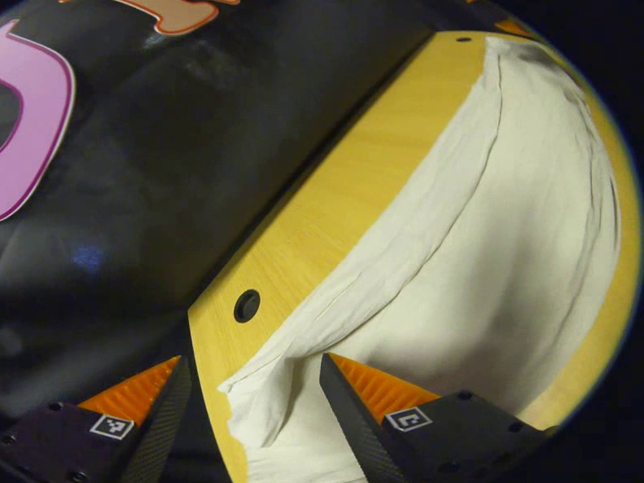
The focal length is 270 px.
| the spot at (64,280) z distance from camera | 23.7 cm |
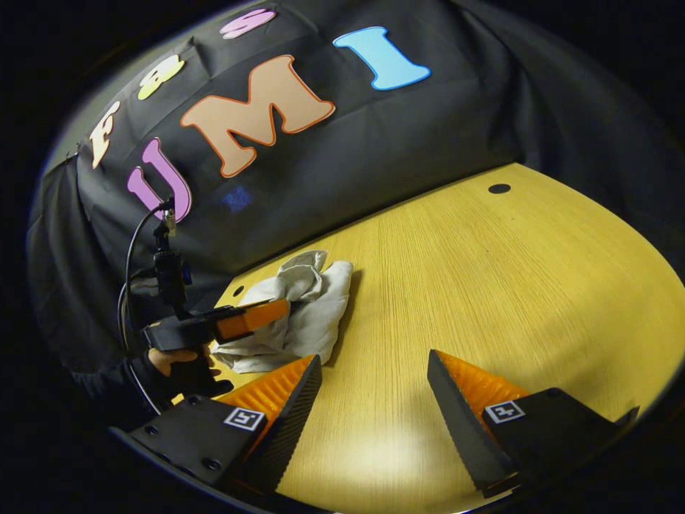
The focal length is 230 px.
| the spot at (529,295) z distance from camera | 21.4 cm |
